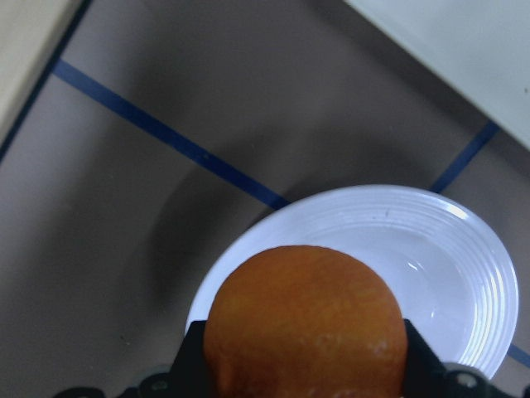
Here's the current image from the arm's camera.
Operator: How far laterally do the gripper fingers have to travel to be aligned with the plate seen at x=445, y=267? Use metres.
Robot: 0.104 to the right
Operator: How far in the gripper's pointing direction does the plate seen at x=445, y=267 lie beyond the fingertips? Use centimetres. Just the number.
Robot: 9.0
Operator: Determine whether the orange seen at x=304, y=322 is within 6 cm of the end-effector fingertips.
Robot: Yes.
